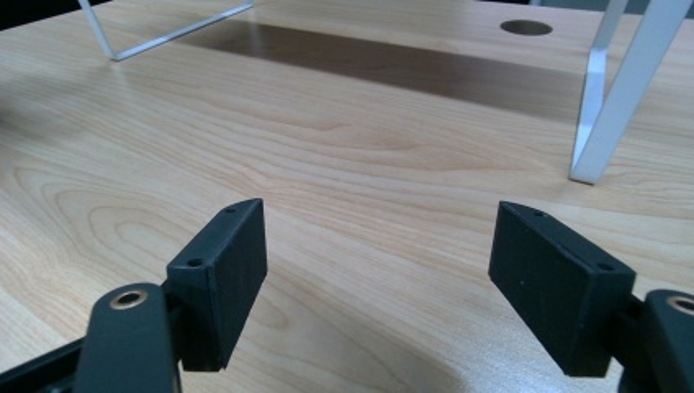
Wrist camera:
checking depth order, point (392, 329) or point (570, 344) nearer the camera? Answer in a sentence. Of point (392, 329) and point (570, 344), the camera is closer to point (570, 344).
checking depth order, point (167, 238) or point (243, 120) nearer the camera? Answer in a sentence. Of point (167, 238) and point (243, 120), the camera is closer to point (167, 238).
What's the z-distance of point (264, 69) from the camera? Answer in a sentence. From the look of it, point (264, 69) is 30.0 centimetres from the camera.
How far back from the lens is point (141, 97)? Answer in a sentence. Along the camera's viewing axis, point (141, 97) is 27.0 centimetres out.
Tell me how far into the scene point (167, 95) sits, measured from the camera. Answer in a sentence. The estimated depth of point (167, 95) from the camera is 27.0 centimetres.
